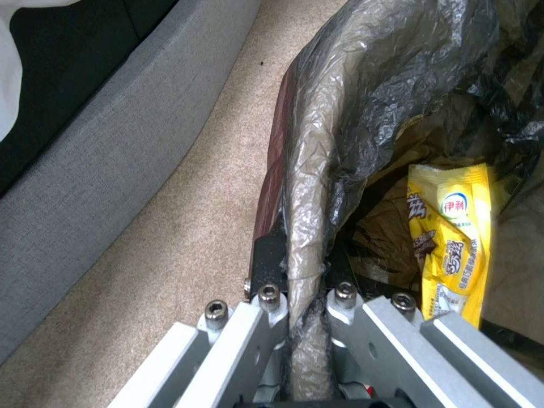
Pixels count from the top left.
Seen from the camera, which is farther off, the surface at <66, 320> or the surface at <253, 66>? The surface at <253, 66>
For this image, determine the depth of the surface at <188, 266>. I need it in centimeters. 49.5 centimetres
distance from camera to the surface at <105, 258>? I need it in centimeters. 51.1 centimetres
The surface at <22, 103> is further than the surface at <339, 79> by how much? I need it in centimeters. 21.1 centimetres
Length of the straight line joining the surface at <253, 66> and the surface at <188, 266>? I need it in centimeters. 43.8 centimetres
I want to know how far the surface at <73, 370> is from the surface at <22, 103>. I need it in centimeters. 30.9 centimetres
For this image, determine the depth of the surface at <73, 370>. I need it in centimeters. 43.5 centimetres
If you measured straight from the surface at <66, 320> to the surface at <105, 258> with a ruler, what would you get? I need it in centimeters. 9.6 centimetres
